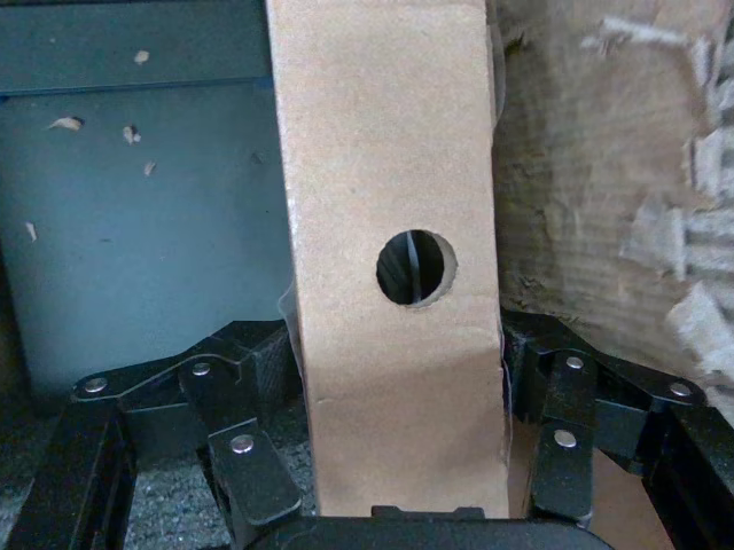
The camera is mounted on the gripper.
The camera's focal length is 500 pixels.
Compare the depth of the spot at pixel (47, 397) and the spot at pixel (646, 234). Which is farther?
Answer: The spot at pixel (47, 397) sits farther back.
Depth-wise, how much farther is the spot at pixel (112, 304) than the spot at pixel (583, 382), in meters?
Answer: That's about 0.189m.
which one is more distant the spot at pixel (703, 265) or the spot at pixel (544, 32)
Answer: The spot at pixel (544, 32) is more distant.
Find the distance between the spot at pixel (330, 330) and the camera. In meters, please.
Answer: Approximately 0.120m.
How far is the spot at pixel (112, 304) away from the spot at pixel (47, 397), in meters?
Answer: The distance is about 0.069m.
